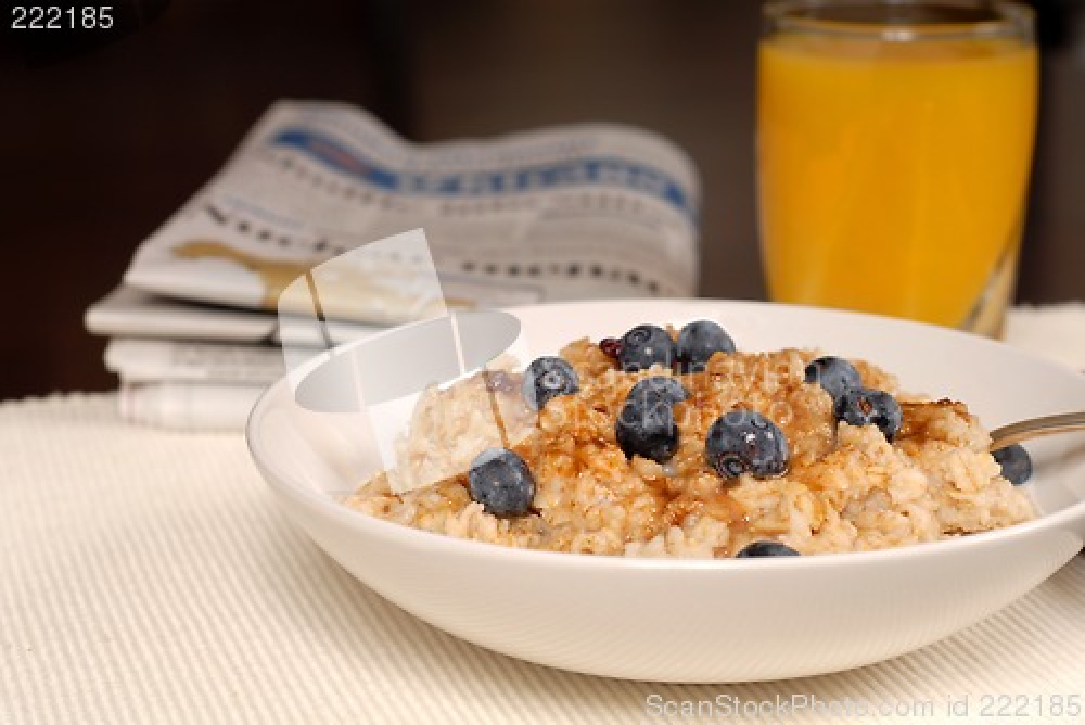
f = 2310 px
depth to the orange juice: 59 centimeters
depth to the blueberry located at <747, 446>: 42 centimeters
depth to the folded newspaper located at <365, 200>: 71 centimeters
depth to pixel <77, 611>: 46 centimeters
